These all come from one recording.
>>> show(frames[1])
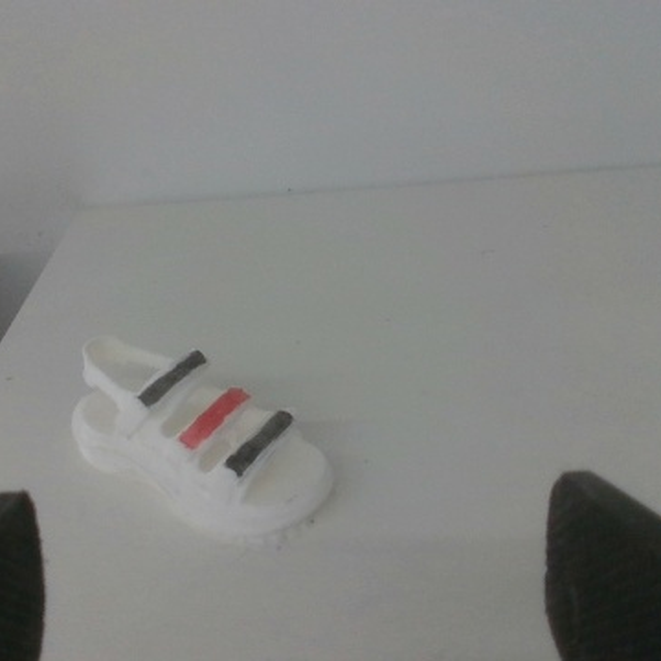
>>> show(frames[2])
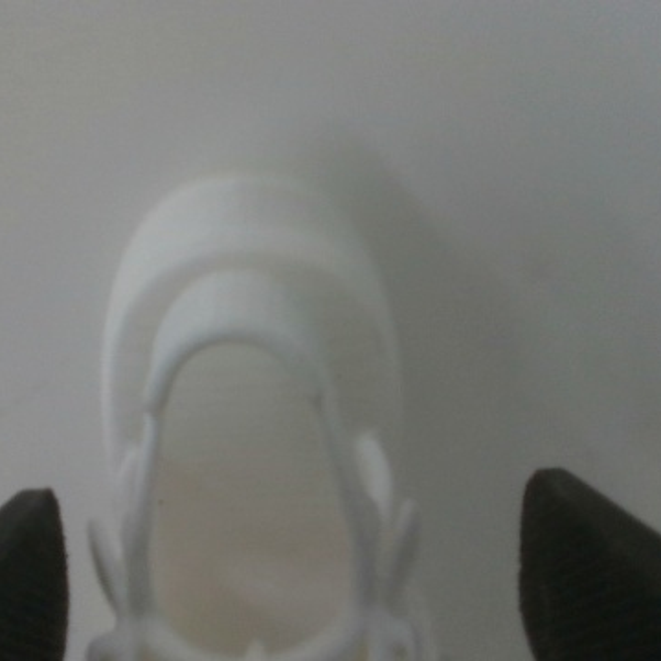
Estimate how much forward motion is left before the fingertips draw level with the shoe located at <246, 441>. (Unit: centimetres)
4.6 centimeters.
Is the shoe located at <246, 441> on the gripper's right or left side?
Left.
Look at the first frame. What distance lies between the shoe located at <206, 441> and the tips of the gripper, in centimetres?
22.5 centimeters.
